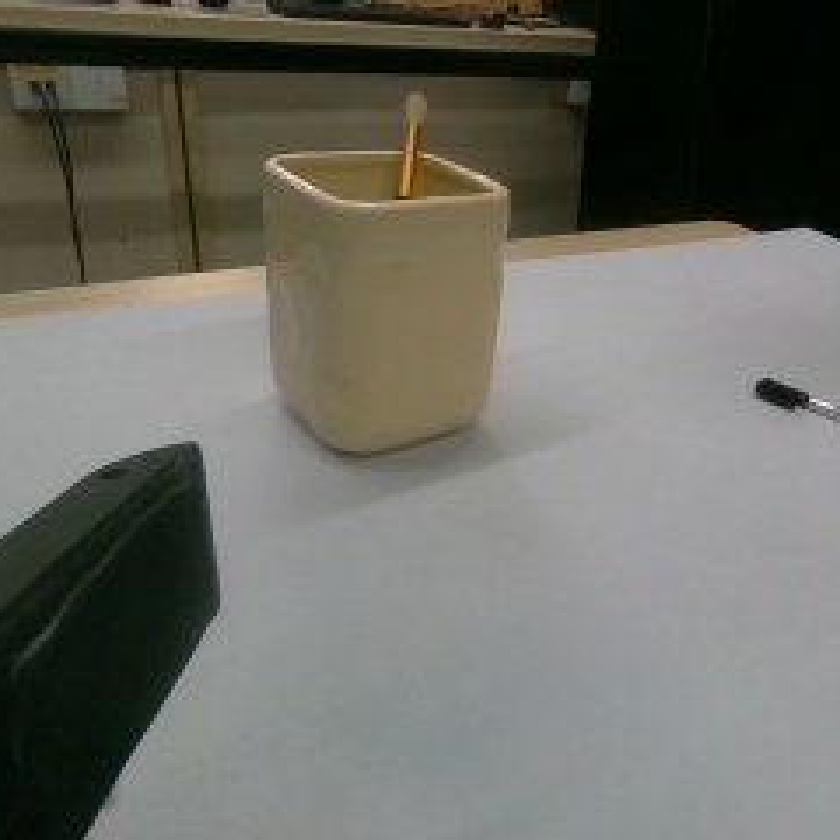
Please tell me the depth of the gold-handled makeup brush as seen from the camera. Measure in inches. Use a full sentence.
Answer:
Looking through the camera, the gold-handled makeup brush is about 13 inches away.
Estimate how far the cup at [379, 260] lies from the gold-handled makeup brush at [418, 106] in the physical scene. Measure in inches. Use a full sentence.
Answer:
The 3D distance between the gold-handled makeup brush at [418, 106] and the cup at [379, 260] comes to 4 inches.
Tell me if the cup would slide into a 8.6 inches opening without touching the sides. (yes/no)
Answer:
Yes.
